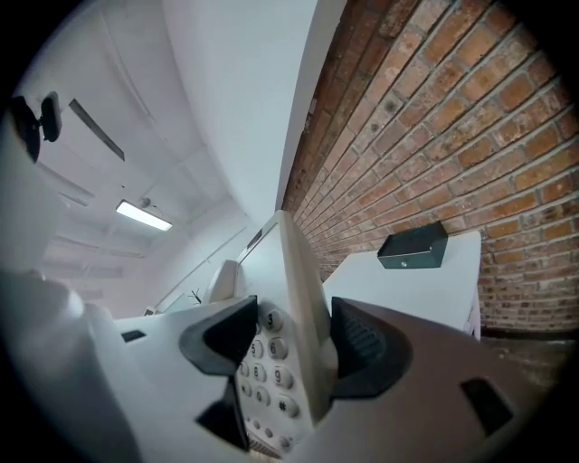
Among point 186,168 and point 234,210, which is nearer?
point 186,168

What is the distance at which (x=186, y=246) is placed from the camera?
2874mm

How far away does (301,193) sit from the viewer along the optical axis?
38.47 inches

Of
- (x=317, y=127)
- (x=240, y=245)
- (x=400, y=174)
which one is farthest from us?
(x=240, y=245)

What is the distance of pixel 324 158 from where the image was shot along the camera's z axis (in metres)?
0.590

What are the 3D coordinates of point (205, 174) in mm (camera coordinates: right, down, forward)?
(-1643, -1126, 2253)

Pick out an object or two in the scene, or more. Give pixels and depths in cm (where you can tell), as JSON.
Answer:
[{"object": "box", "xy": [414, 247], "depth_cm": 36.5}, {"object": "keypad", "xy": [277, 349]}]

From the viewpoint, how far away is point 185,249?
9.366ft

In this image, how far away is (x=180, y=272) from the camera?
271.0cm

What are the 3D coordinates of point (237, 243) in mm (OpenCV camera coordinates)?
(-1303, 266, 3157)

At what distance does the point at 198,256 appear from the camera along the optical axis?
2893mm

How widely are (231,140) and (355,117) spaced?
94.9 cm

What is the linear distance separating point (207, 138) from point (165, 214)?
190.0 cm

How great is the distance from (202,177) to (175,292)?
2785mm

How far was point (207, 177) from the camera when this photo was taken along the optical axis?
236.8cm

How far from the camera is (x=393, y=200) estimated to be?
1.465 feet

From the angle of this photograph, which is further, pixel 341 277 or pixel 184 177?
pixel 184 177

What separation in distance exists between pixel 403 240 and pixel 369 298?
268 mm
